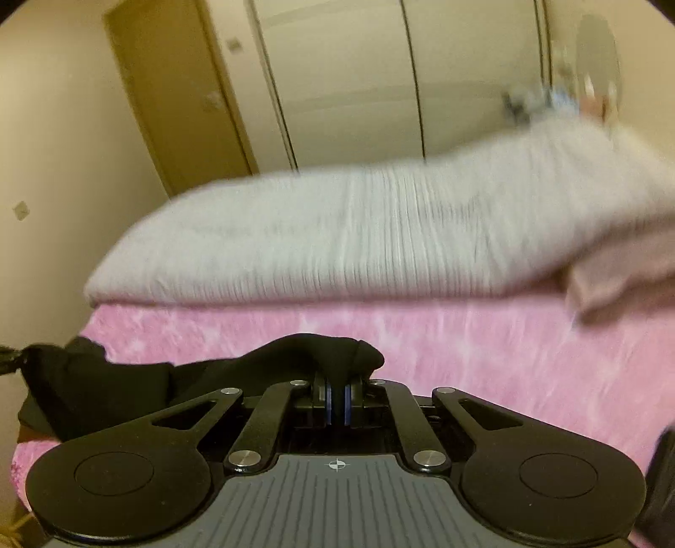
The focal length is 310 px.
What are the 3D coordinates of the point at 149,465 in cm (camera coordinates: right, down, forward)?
(-3.6, 3.4, 4.7)

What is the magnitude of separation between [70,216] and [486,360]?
218.7 centimetres

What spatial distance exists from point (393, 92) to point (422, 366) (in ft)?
5.779

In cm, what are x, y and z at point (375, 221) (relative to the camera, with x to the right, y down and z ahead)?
(11.5, -18.8, 75.6)

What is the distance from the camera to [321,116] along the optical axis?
176.3cm

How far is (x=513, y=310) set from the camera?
58.3 centimetres

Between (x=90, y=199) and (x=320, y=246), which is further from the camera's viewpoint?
(x=90, y=199)

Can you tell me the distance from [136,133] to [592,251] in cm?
268.3

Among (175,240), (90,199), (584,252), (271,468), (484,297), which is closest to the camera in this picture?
(271,468)

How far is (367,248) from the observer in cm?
69.3

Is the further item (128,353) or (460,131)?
(460,131)

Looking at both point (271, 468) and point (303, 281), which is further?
point (303, 281)

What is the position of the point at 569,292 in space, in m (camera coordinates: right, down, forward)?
(0.522, -0.009, 0.522)

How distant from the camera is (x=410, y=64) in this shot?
4.685 ft

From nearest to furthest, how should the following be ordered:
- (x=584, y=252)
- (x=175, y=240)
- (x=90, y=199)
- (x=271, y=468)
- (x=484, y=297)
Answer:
(x=271, y=468)
(x=584, y=252)
(x=484, y=297)
(x=175, y=240)
(x=90, y=199)

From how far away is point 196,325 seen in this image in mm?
778

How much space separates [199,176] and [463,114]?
1.978 meters

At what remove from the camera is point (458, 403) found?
78 millimetres

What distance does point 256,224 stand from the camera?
857mm

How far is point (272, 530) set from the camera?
3.7 cm

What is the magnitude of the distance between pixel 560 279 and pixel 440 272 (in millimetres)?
300

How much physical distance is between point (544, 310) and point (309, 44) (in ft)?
6.150

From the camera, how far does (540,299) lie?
576 millimetres
